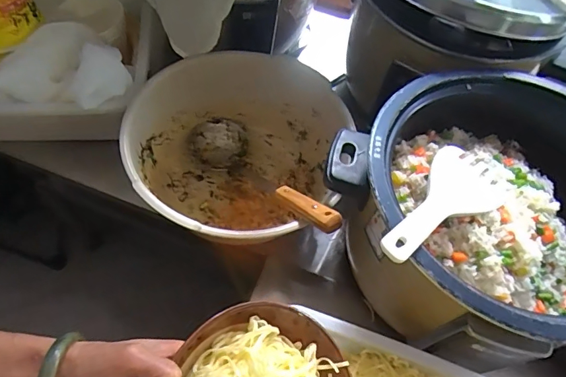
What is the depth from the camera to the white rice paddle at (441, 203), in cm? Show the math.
Opposite edges: (479, 165), (395, 263)
Real size across the line of sight ≈ 13.6 cm
Size in the image = √((479 - 395)² + (263 - 165)²) = 129 px
Focal length ≈ 430 px
Depth = focal length · real size / size in the image = 430 · 13.6 / 129 = 45.3 cm
